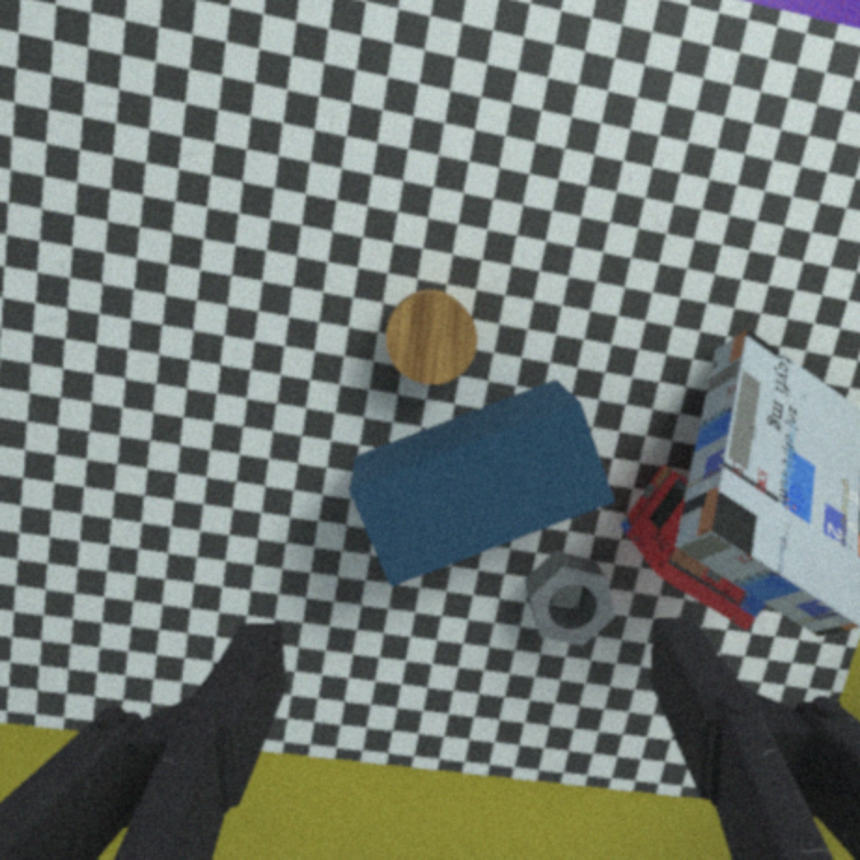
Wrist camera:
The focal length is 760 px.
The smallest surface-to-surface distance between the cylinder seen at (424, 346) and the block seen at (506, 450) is 2.3 centimeters.
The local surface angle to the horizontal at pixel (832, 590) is 45°.
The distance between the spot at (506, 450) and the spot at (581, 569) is 9.0 centimeters.
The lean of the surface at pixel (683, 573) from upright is 90°.
